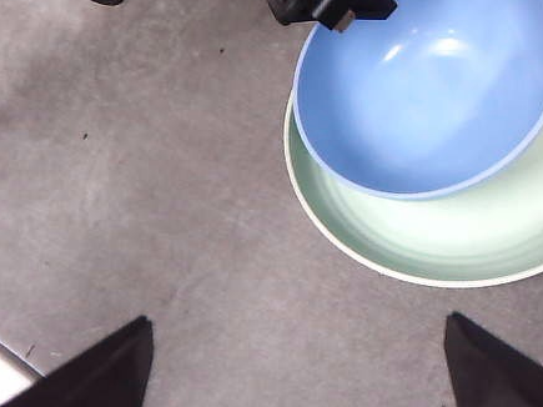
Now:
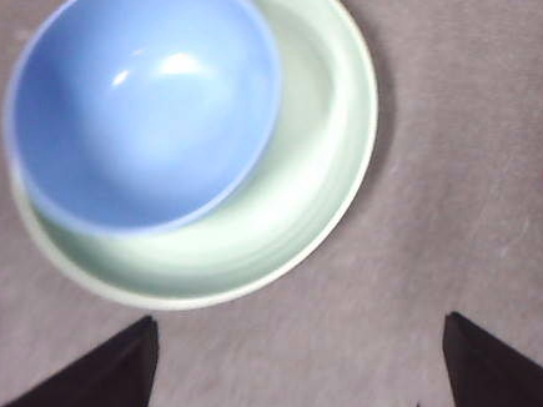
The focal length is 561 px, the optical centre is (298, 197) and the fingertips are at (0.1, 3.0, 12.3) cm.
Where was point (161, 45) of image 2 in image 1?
[442, 25]
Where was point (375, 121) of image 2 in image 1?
out of view
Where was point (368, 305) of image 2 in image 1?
out of view
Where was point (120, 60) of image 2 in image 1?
[398, 34]
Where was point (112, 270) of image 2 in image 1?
[337, 221]
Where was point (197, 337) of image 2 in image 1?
[408, 317]
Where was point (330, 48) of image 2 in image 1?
out of view
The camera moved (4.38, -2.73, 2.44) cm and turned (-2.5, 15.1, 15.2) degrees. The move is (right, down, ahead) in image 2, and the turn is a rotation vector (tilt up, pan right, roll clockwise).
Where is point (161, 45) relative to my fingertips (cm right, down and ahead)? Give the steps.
Same point in image 1: (442, 25)
Lens distortion: small
With the camera's turn undone = (442, 25) rotated by (2.5, -15.1, -15.2) degrees = (241, -10)
Shift in x = 241 - 161 = 80 px
Pixels from centre = 241 - 298 = -57 px
Depth = (focal length * move right - pixels from centre * move ahead) / shift = (561 * 4.38 - (-57) * 2.44) / 80 = (2457.18 - (-139.08)) / 80 = 2596.26 / 80 = 32.5 cm
Right of the camera = (x - centre x) * depth / focal length = (161 - 298) * 32.5 / 561 = -7.9 cm
Down from the camera = (y - centre y) * depth / focal length = (45 - 197) * 32.5 / 561 = -8.8 cm
From the fingertips = (right, down, depth) - fingertips = (-7.9, -8.8, 32.5) - (0.1, 3.0, 12.3) = (-8.0, -11.8, 20.2) cm
Between the fingers? no
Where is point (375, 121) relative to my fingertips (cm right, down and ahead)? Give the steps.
Same point in image 1: out of view, so can't triangulate
Estimated depth ~ 28.7 cm
Right of the camera = (x - centre x) * depth / focal length = (375 - 298) * 28.7 / 561 = 3.9 cm
Down from the camera = (y - centre y) * depth / focal length = (121 - 197) * 28.7 / 561 = -3.9 cm
From the fingertips = (right, down, depth) - fingertips = (3.9, -3.9, 28.7) - (0.1, 3.0, 12.3) = (3.8, -6.9, 16.4) cm
Between the fingers? no
